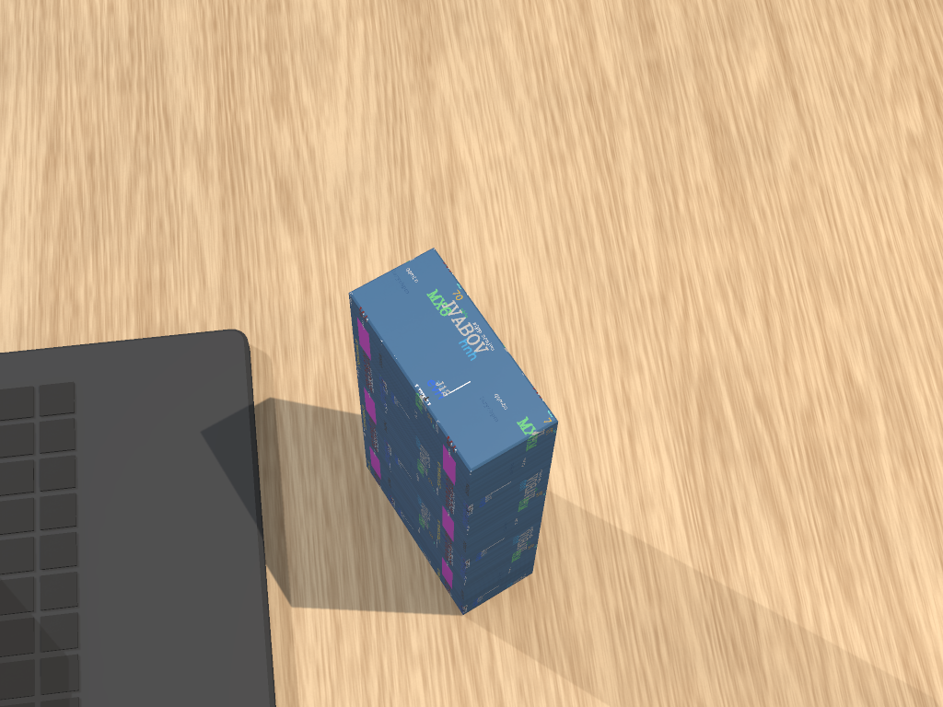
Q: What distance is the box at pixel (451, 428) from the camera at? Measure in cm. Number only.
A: 56.0
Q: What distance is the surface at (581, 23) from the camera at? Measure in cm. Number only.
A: 85.9
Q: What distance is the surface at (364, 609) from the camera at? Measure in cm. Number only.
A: 70.6
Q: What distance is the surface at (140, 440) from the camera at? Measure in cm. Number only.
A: 72.9
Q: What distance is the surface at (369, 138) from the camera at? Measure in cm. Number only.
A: 82.2
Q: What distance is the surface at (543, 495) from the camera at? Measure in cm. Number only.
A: 62.7
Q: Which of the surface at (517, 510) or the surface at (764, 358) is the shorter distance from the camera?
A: surface at (517, 510)
